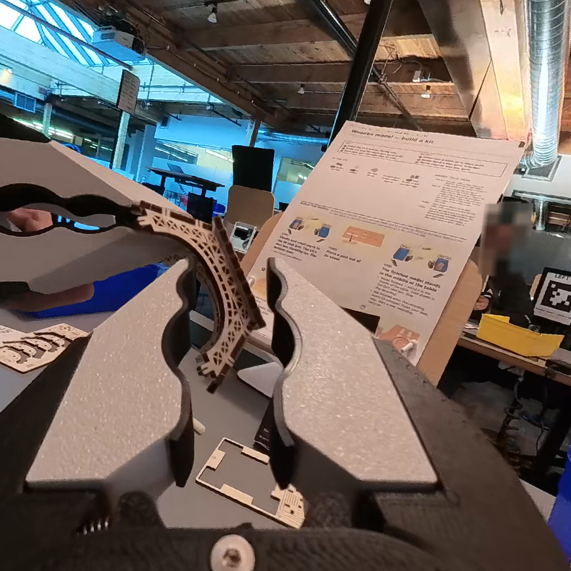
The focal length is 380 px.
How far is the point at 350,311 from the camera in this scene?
52.5cm

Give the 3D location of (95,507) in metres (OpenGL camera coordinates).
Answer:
(-0.031, -0.036, -0.057)

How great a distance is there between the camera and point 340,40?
4.656m

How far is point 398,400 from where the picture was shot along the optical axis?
0.081m

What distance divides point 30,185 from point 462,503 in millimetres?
165

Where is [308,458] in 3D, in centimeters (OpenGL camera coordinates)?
(0.4, -3.1, -6.9)

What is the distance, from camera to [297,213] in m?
0.660

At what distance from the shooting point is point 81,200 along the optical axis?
0.141 meters

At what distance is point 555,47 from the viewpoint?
3184mm

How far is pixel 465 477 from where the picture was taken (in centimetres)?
6.8

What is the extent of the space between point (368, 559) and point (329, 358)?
0.043 metres

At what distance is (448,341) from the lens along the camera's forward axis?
502 mm

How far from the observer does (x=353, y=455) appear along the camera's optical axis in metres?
0.068

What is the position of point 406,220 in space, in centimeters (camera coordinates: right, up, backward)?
(17.2, 9.4, -59.7)
